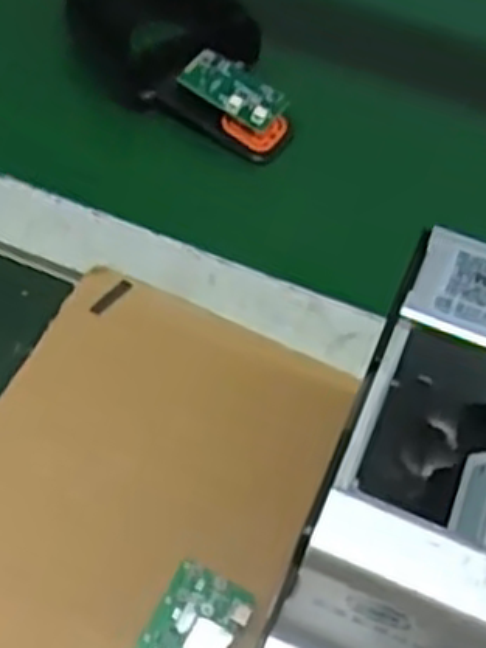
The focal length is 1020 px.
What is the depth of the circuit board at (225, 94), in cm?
55.8
